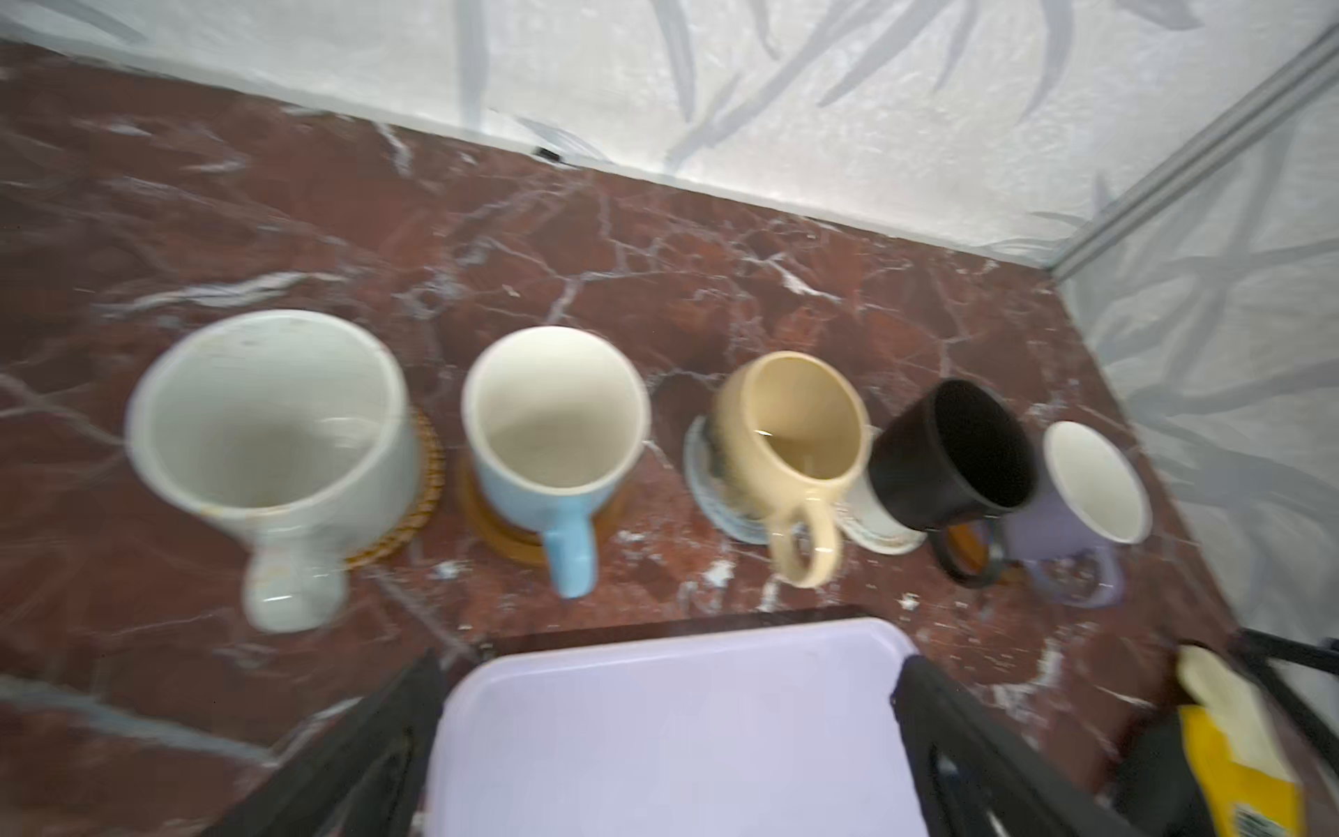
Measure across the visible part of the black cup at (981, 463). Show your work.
Real span: about 9.9 cm
Edge pixels: (913, 529), (1021, 426)
Span in the image = sqrt((1021 - 913)^2 + (529 - 426)^2) = 149 px
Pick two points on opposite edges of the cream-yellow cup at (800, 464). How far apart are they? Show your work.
Real span: about 9.4 cm
Edge pixels: (739, 498), (868, 428)
Span in the image = sqrt((868 - 739)^2 + (498 - 428)^2) = 147 px
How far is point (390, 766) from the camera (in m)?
0.081
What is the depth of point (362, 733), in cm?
7.3
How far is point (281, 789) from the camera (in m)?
0.062
